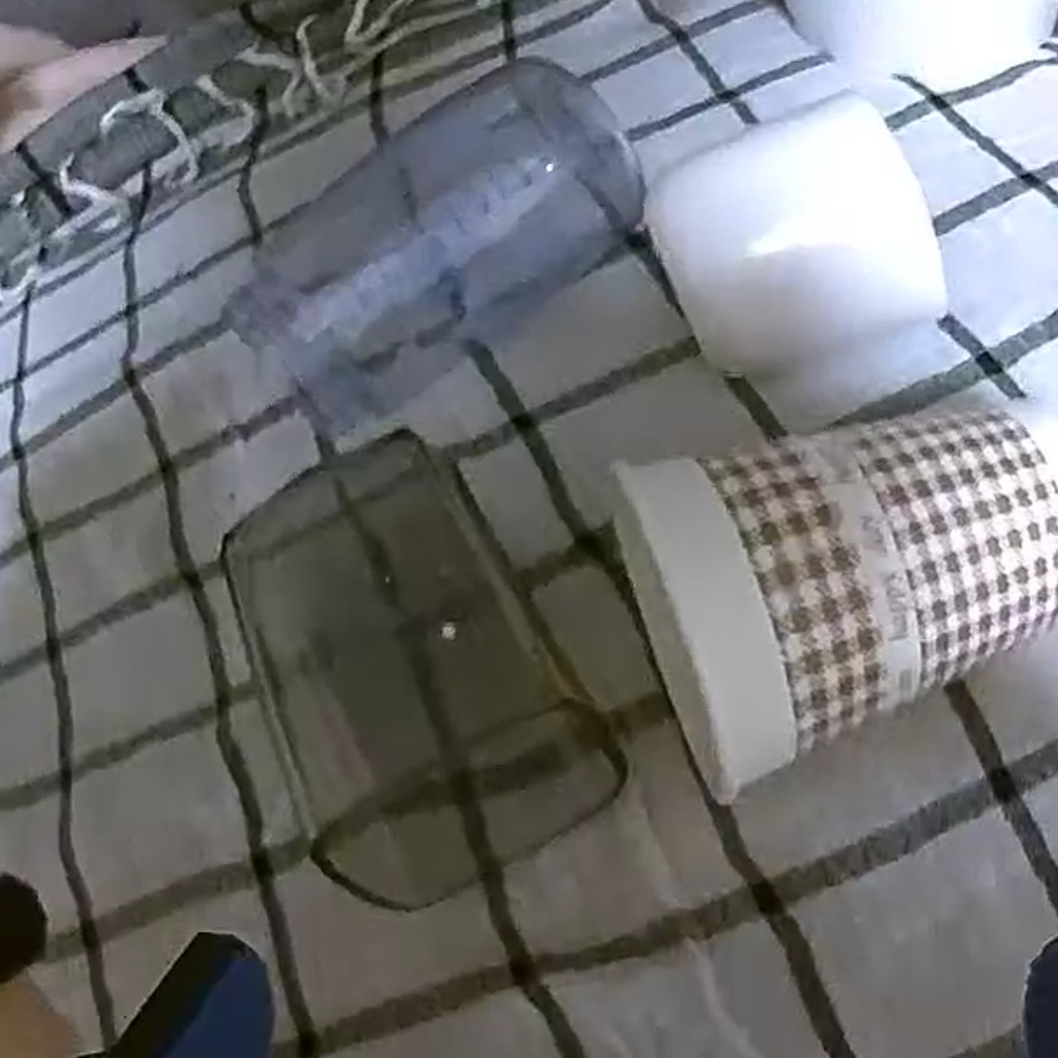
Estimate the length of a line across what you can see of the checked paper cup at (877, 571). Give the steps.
Physical size: about 5.5 cm
Endpoints: (821, 431), (927, 693)
Apparent size = sqrt((927 - 821)^2 + (693 - 431)^2) = 283 px
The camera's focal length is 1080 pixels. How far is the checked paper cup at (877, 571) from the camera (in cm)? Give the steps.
Distance from the camera = focal length * physical size / apparent size = 1080 * 5.5 / 283 = 21.0 cm
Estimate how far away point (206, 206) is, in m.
0.402
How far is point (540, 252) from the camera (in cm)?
30.1
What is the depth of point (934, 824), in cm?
22.5
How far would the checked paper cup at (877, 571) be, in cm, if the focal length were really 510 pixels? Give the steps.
Distance from the camera = focal length * physical size / apparent size = 510 * 5.5 / 283 = 9.9 cm
